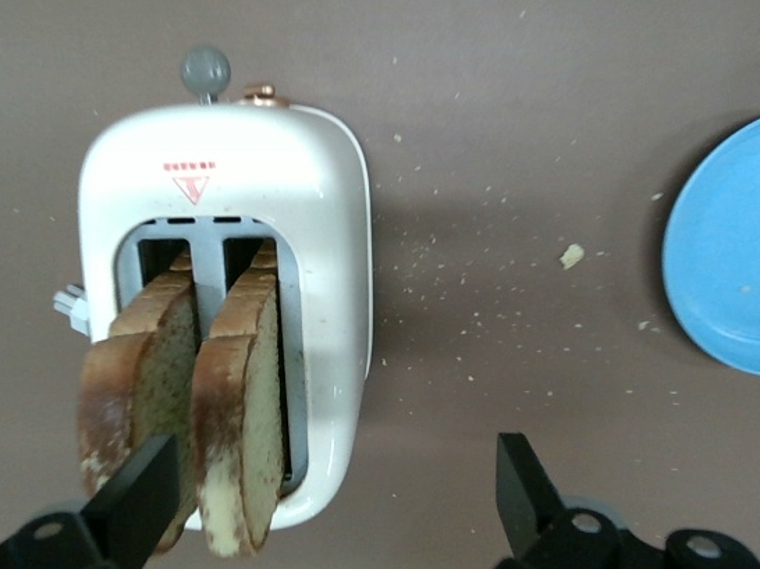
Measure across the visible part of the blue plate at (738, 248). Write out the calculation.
Real span ≈ 17.5 cm
Edges: (738, 132), (738, 367)
Span in pixels = 367 - 132 = 235 px
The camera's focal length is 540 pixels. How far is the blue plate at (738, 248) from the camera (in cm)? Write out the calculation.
Distance from the camera = focal length × real span / span in pixels = 540 × 17.5 / 235 = 40.2 cm
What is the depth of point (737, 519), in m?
0.447
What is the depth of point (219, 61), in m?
0.254
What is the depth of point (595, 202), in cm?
39.9
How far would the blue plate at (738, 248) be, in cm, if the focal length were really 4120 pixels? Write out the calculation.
Distance from the camera = focal length × real span / span in pixels = 4120 × 17.5 / 235 = 306.8 cm
